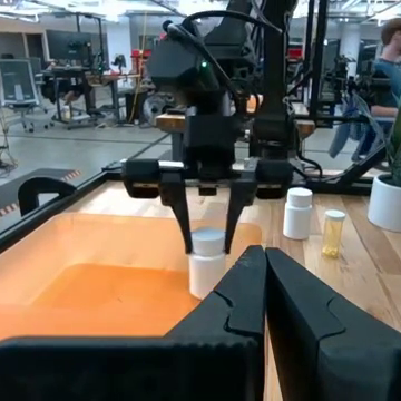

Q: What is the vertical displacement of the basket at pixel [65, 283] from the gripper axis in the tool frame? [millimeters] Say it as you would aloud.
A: one hundred seventy-nine millimetres down
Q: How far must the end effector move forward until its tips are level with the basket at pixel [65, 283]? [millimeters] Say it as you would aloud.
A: two hundred seventy-one millimetres
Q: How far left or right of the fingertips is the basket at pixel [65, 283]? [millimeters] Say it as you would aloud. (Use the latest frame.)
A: two hundred twelve millimetres left
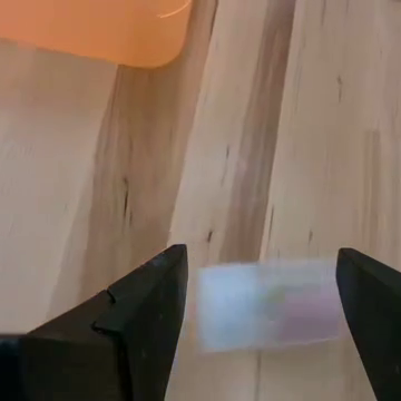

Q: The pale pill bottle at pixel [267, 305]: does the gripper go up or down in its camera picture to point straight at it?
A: down
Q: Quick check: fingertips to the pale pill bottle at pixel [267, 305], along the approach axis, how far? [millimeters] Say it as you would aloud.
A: forty-nine millimetres
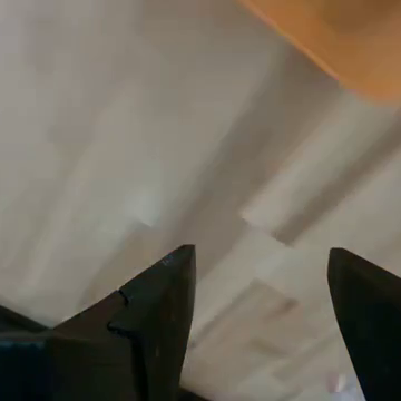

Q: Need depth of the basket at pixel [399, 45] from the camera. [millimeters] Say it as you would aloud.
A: one hundred seventy-nine millimetres
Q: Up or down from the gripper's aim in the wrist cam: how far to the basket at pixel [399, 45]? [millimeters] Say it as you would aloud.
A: sixty-eight millimetres up
